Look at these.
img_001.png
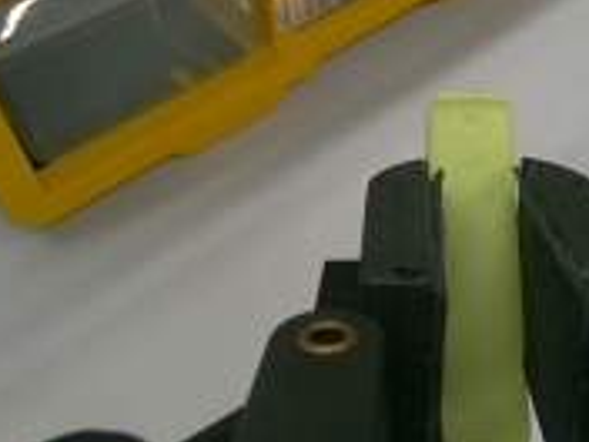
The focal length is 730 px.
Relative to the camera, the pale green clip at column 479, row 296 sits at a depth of 85mm.
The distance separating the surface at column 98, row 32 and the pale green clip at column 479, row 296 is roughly 237mm.
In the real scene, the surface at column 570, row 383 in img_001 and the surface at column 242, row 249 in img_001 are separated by 246mm, point to point.
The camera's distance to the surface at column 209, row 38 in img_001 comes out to 323mm.
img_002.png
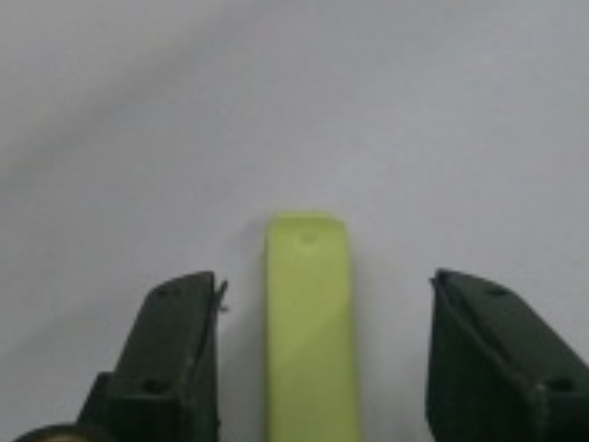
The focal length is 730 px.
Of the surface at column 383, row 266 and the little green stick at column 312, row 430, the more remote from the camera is the surface at column 383, row 266.
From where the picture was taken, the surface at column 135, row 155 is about 136mm away.
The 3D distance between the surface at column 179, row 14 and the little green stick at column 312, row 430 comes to 94mm.
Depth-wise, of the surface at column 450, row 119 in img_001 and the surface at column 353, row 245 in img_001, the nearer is the surface at column 450, row 119 in img_001.
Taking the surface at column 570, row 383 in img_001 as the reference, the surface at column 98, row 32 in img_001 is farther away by 213mm.
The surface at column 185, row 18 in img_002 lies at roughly 155mm from the camera.
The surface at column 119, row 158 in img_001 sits 315mm from the camera.
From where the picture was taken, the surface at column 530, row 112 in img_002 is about 151mm away.
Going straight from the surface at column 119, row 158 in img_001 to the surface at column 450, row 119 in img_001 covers 240mm.
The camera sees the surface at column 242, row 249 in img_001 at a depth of 314mm.
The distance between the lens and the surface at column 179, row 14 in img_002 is 155mm.
